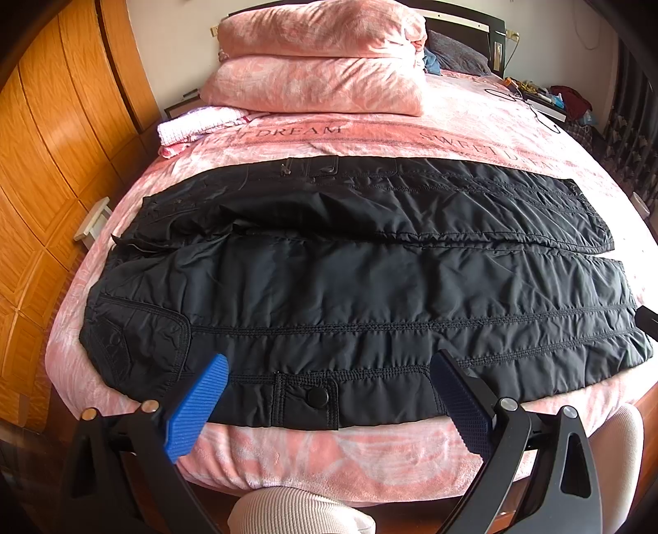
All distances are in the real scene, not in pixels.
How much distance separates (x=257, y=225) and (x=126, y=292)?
20.2cm

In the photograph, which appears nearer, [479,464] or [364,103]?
[479,464]

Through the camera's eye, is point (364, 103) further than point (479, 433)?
Yes

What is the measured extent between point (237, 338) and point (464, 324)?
218 mm

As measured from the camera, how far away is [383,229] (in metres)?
0.272

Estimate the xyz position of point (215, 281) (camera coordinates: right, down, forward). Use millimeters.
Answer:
(-125, 4, 260)

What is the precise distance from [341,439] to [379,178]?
12.84 inches

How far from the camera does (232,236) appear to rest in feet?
0.972

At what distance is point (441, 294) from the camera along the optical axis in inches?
9.26

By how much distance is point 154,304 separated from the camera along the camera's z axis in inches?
9.48

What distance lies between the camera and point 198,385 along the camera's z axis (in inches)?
3.19

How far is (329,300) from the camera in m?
0.241

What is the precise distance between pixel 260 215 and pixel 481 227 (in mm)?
276

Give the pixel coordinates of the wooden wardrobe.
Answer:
[45, 172]

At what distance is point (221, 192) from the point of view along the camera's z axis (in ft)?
1.139

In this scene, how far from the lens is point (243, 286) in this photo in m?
0.256

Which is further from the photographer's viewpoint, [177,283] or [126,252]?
[126,252]

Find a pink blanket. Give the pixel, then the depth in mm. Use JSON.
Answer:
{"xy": [329, 456], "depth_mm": 162}

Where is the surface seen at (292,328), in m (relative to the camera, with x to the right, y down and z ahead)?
(-0.032, 0.047, 0.227)
